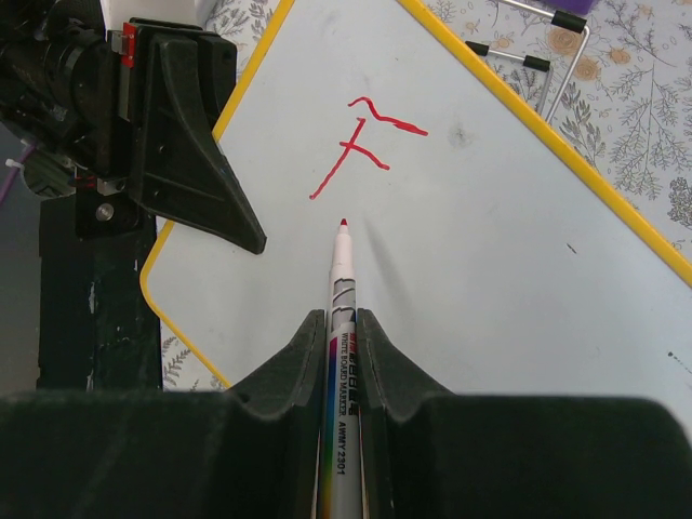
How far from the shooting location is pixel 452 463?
0.033 metres

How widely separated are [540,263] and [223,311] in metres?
0.203

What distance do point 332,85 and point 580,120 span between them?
1.086 feet

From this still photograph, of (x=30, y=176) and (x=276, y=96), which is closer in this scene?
(x=276, y=96)

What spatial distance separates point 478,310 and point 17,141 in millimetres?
539

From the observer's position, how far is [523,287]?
0.654ft

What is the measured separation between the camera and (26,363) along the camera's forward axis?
0.404 m

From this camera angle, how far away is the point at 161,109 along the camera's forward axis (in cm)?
22.8

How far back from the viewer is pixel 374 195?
21.5 centimetres

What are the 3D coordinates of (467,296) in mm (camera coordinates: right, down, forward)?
(61, 16, 213)

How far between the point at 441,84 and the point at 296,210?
3.90 inches

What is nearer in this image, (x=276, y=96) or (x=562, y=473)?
(x=562, y=473)

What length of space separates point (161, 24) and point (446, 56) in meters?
0.154

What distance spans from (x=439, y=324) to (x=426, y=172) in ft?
0.262

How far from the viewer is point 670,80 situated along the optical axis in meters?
0.426

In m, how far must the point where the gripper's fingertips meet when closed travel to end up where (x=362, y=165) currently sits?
0.093

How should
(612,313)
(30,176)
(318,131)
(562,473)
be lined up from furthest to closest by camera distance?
1. (30,176)
2. (318,131)
3. (612,313)
4. (562,473)

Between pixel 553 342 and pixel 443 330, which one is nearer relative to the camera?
pixel 553 342

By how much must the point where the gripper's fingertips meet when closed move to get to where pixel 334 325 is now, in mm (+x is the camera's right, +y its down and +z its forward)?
(-2, 0, -14)

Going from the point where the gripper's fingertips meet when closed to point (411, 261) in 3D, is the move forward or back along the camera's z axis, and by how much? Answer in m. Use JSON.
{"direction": "forward", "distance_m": 0.070}

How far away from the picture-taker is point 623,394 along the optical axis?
19.6cm

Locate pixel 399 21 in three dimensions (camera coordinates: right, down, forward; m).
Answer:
(0.023, -0.106, 0.185)

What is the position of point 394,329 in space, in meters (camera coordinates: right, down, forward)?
(0.026, 0.036, 0.236)

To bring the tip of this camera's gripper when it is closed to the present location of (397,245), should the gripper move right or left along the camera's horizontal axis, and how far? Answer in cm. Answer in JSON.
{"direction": "right", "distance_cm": 2.8}

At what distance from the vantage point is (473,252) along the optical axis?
20.4 centimetres

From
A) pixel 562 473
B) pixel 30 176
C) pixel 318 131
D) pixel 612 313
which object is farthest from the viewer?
pixel 30 176

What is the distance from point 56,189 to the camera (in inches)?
18.02
